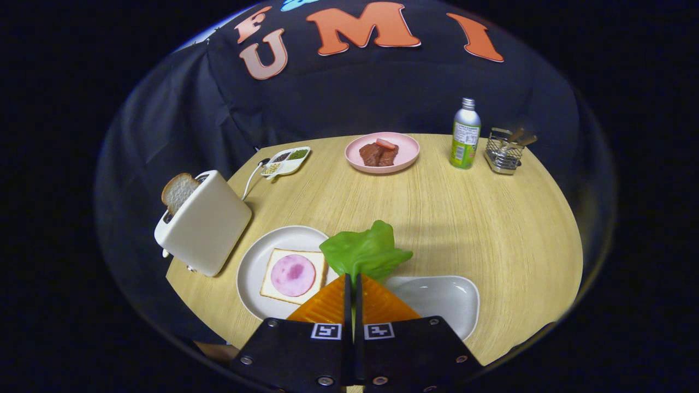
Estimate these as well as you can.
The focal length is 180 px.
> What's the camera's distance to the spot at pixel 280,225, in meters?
About 0.354 meters.
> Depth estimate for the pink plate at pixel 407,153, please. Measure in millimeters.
Around 444 millimeters.
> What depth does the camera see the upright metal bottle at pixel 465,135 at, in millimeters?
Close to 283 millimeters.
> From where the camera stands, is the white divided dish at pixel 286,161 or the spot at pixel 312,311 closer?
Closer: the spot at pixel 312,311
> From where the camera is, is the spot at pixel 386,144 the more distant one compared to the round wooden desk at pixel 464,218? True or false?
True
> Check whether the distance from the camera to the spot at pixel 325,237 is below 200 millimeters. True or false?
False
